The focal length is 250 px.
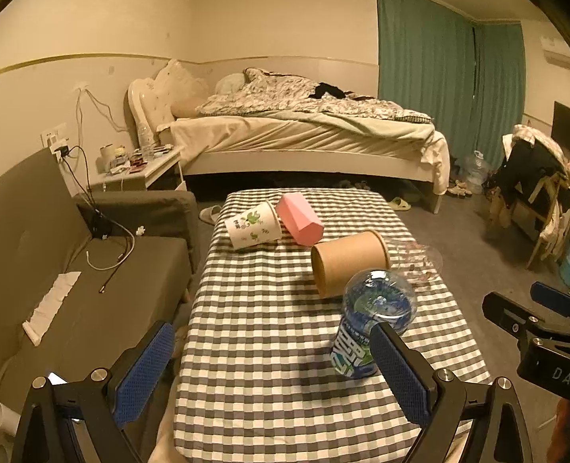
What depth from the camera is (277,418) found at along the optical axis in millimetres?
186

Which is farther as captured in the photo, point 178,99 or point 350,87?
point 350,87

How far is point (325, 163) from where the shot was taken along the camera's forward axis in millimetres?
1441

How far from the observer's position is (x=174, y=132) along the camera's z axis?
1343 mm

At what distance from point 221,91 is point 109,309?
1765mm

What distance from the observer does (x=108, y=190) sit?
923mm

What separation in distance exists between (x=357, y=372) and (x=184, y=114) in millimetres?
1796

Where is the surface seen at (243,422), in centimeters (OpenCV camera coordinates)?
(-3.8, 18.3, 18.1)

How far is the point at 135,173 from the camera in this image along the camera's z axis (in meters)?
0.932

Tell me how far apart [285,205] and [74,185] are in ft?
3.069

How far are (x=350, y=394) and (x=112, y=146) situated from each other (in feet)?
4.413

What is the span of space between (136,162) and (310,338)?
1167 millimetres

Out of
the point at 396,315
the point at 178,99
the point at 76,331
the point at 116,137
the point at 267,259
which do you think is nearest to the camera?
the point at 396,315

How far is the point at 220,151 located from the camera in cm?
140.0

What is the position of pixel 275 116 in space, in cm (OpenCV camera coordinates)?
(-4.7, -69.4, 136.3)

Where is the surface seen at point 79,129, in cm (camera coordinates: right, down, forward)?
(-97.5, -53.3, 79.4)

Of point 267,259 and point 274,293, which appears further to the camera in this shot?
point 267,259

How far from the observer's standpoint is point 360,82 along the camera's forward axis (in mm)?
2406

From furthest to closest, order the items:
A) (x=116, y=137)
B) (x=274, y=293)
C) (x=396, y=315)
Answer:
(x=116, y=137) → (x=274, y=293) → (x=396, y=315)

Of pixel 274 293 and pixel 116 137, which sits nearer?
pixel 274 293

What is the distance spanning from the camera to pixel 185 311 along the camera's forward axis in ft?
2.805

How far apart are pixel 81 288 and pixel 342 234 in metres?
0.773

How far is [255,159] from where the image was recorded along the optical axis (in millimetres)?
1422
